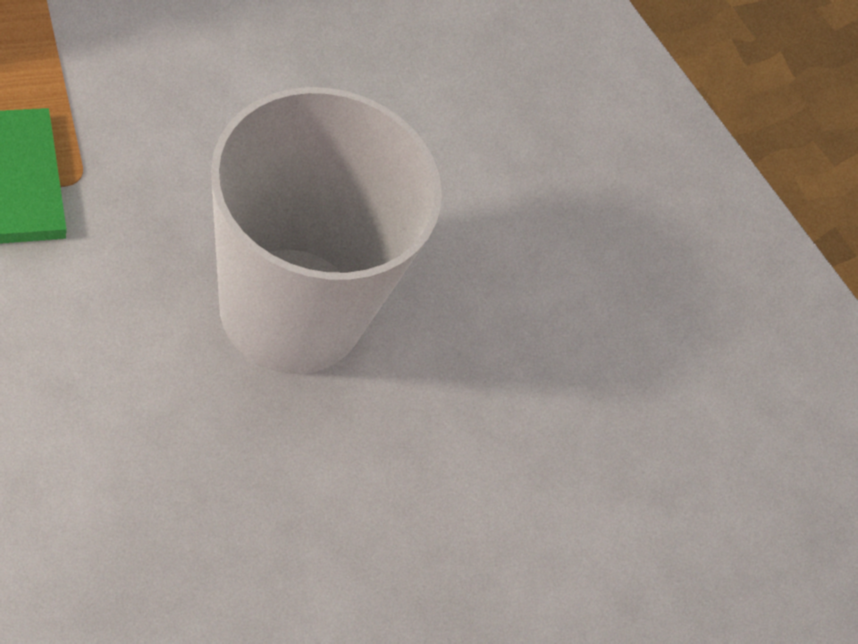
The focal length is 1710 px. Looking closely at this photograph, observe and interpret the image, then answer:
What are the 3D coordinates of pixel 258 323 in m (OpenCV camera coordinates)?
(-0.068, 0.001, 0.683)

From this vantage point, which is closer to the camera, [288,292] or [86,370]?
[288,292]

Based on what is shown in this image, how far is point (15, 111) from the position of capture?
747 mm

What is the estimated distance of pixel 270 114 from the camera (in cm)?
67.3

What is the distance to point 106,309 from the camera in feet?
2.354

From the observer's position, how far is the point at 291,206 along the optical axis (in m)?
0.724

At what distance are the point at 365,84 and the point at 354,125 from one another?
12.5cm

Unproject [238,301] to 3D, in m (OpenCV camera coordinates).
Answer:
(-0.076, -0.008, 0.681)

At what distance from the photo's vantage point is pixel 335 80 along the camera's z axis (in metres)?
0.805

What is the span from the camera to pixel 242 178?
2.260 feet

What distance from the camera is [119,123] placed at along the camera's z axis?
30.17 inches

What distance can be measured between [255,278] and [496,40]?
9.64 inches

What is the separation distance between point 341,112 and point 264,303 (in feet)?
0.276

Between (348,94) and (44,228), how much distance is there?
14.6 cm

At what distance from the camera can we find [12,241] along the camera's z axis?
0.722 metres

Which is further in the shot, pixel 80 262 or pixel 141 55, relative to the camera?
pixel 141 55

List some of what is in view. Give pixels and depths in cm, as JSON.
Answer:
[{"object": "cup", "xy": [317, 215], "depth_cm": 72.9}]

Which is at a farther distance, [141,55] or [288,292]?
[141,55]
